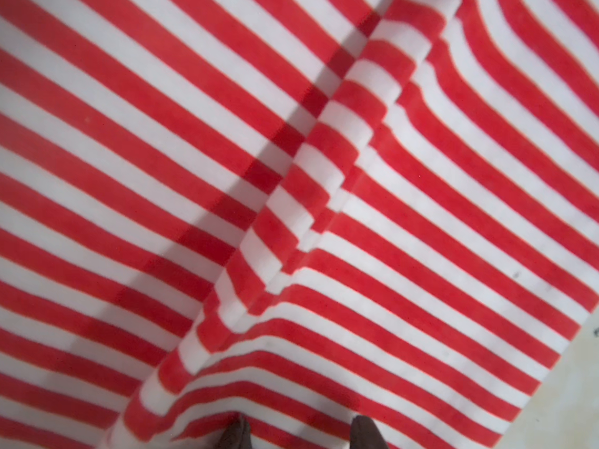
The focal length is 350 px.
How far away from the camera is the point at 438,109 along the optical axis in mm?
81

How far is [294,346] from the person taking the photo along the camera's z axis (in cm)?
8.9

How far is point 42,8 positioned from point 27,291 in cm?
5.3

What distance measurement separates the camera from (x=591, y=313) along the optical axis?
116mm

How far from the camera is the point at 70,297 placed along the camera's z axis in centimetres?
7.7

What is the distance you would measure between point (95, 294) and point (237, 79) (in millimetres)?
54

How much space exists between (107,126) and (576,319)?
0.133m

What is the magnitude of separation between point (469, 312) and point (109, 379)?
0.095 m

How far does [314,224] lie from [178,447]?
63mm

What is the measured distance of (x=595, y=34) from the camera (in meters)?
0.083

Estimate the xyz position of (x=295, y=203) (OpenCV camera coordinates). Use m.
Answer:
(-0.001, -0.004, 0.075)

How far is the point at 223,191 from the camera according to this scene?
0.078 m

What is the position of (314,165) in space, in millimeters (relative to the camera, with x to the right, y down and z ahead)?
(3, -11, 74)

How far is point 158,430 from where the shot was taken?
0.084 m

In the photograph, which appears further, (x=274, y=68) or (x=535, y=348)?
(x=535, y=348)

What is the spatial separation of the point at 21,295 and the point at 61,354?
0.61 inches

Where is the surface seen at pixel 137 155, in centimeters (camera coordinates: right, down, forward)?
(-3.4, -1.3, 7.4)

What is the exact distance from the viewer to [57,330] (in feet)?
0.257

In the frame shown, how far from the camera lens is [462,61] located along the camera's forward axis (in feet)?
0.260

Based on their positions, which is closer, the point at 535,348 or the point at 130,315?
the point at 130,315

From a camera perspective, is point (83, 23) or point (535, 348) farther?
point (535, 348)
